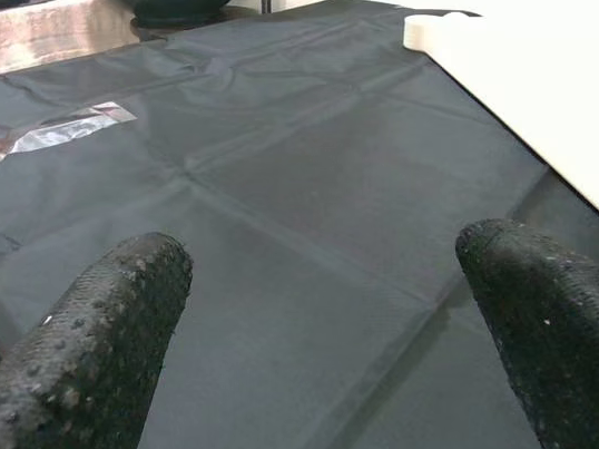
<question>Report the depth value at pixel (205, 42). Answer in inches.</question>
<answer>24.6 inches</answer>
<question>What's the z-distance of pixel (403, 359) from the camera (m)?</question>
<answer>0.200 metres</answer>
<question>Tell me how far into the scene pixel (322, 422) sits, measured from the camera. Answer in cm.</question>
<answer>17.7 centimetres</answer>
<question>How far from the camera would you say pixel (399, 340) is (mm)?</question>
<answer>208 millimetres</answer>
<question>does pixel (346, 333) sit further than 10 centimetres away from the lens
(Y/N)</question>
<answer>Y</answer>
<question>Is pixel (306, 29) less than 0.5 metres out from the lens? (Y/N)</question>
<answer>N</answer>
